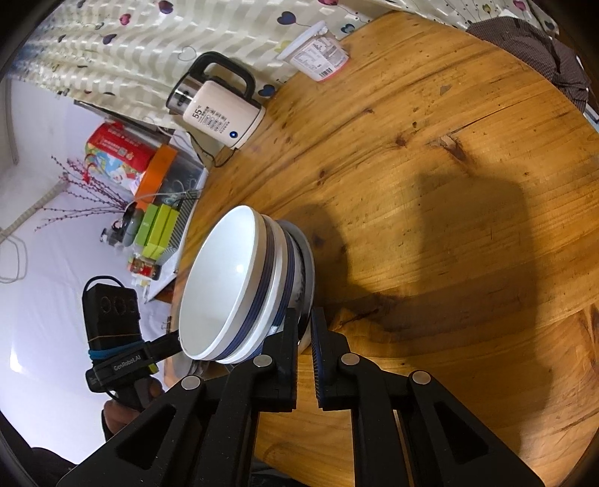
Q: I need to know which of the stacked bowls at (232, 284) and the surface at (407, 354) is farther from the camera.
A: the stacked bowls at (232, 284)
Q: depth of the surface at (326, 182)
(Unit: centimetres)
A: 21.9 cm
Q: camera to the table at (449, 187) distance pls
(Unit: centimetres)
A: 12.2 cm
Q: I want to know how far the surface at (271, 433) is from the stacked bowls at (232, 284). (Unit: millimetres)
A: 139 mm
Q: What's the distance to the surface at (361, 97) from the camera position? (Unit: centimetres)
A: 22.6 cm
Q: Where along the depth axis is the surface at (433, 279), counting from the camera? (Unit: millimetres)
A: 115 mm
